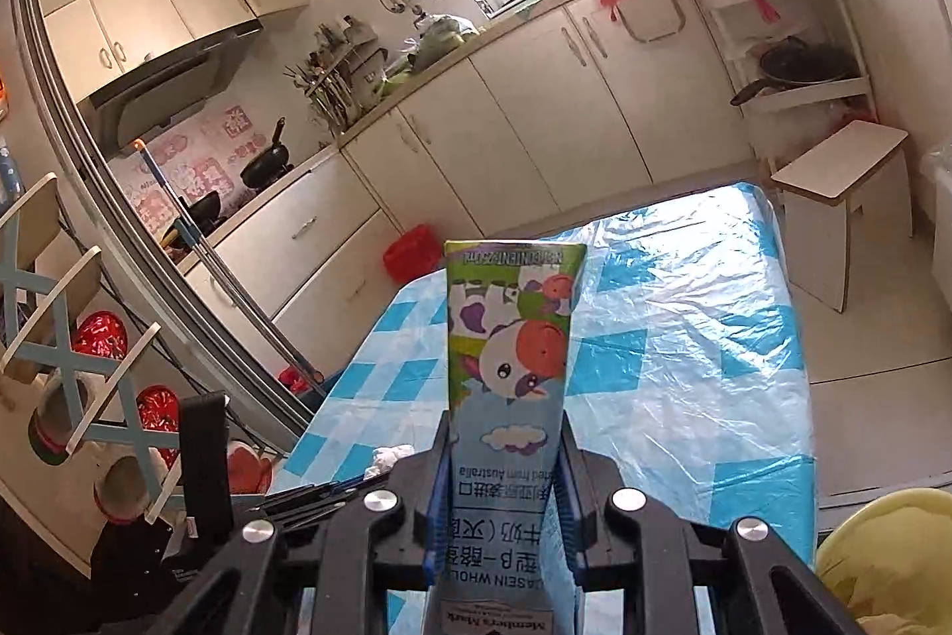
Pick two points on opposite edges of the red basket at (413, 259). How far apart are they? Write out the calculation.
True size ≈ 27.6 cm
Opposite edges: (384, 267), (443, 240)
Size in pixels = √((443 - 384)² + (267 - 240)²) = 65 px
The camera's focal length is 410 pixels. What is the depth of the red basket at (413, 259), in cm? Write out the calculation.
Distance from the camera = focal length × true size / size in pixels = 410 × 27.6 / 65 = 174.1 cm
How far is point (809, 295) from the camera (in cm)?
69.1
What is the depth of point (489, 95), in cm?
122.7
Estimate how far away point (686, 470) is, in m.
0.190
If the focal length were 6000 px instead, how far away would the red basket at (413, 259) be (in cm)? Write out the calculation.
Distance from the camera = focal length × true size / size in pixels = 6000 × 27.6 / 65 = 2547.7 cm
